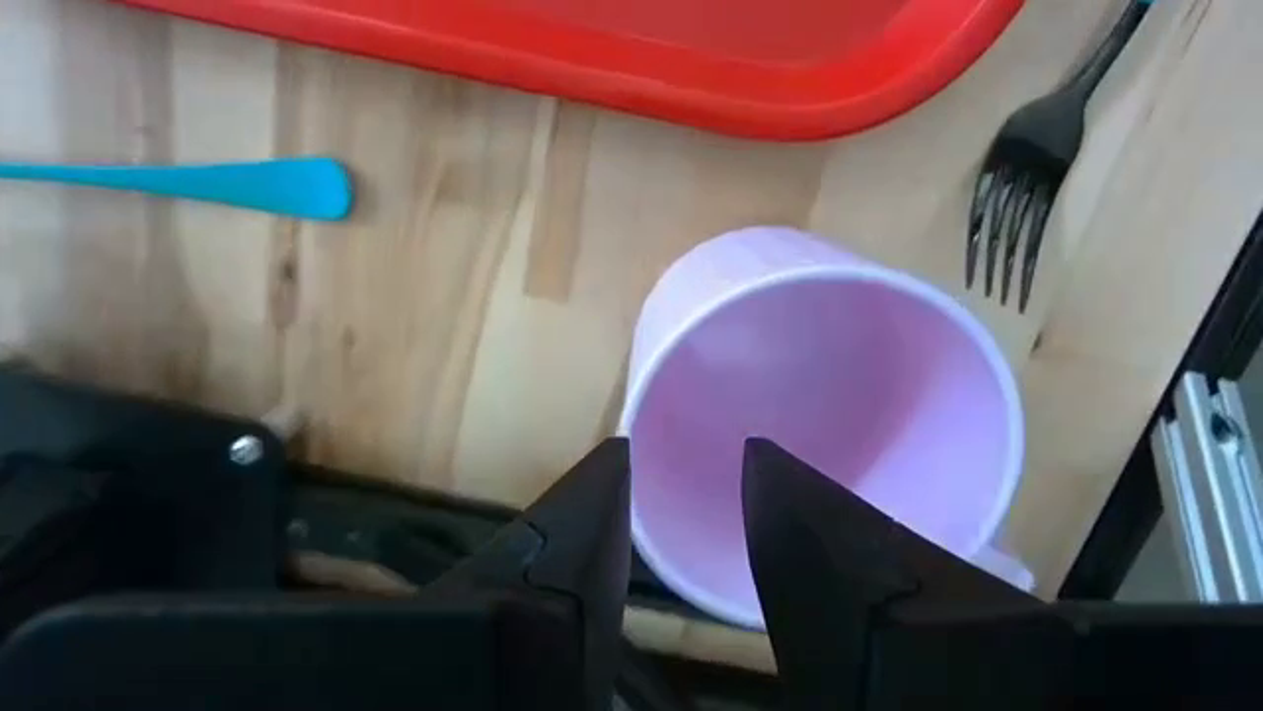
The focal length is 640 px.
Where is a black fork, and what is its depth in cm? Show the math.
Location: (1033, 151)
Edge pixels: (1004, 124), (1076, 153)
Size in the image = √((1076 − 1004)² + (153 − 124)²) = 78 px
Real size ≈ 2.4 cm
Depth = focal length × real size / size in the image = 640 × 2.4 / 78 = 19.7 cm
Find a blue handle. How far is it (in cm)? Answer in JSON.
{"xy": [291, 186], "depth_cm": 20.6}
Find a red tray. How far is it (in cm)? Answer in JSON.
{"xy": [746, 68], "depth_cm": 18.9}
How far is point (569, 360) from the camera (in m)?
0.226
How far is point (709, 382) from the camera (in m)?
0.216
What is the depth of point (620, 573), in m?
0.088
